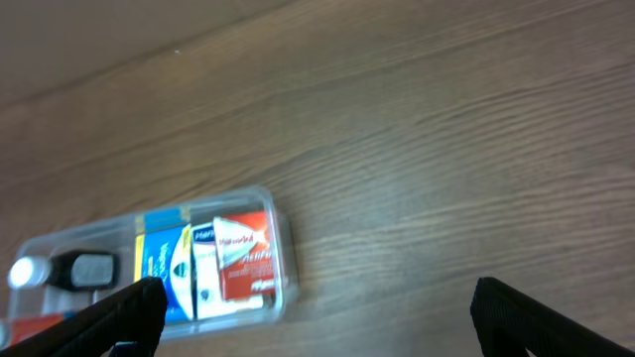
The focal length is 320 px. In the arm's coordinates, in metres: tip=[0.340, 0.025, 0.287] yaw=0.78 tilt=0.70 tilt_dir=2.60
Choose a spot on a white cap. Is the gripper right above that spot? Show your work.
White cap: at (30, 272)
Spot straight below the gripper: (366, 268)
Error right in the picture ≈ -0.358 m
Error up in the picture ≈ -0.009 m
Picture right, in the arm's axes = (cos(yaw), sin(yaw)) = (cos(0.78), sin(0.78)) = (0.711, 0.703)
Picture up, in the arm's axes = (-sin(yaw), cos(yaw)) = (-0.703, 0.711)
Move = error right × picture right + error up × picture up = -0.358 × (0.711, 0.703) + (-0.009) × (-0.703, 0.711) = (-0.248, -0.258) m
New position = tip + move = (0.340, 0.025) + (-0.248, -0.258) = (0.092, -0.233) m
Distance to move = √((-0.248)² + (-0.258)²) = 0.358 m
Lined up (within 0.02 m)? 0.358 ≥ 0.02, so no
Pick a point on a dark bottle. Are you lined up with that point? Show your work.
Dark bottle: at (80, 271)
Spot straight below the gripper: (366, 268)
Error right in the picture ≈ -0.349 m
Error up in the picture ≈ -0.010 m
Picture right, in the arm's axes = (cos(yaw), sin(yaw)) = (cos(0.78), sin(0.78)) = (0.711, 0.703)
Picture up, in the arm's axes = (-sin(yaw), cos(yaw)) = (-0.703, 0.711)
Move = error right × picture right + error up × picture up = -0.349 × (0.711, 0.703) + (-0.010) × (-0.703, 0.711) = (-0.241, -0.252) m
New position = tip + move = (0.340, 0.025) + (-0.241, -0.252) = (0.099, -0.227) m
Distance to move = √((-0.241)² + (-0.252)²) = 0.349 m
Lined up (within 0.02 m)? 0.349 ≥ 0.02, so no
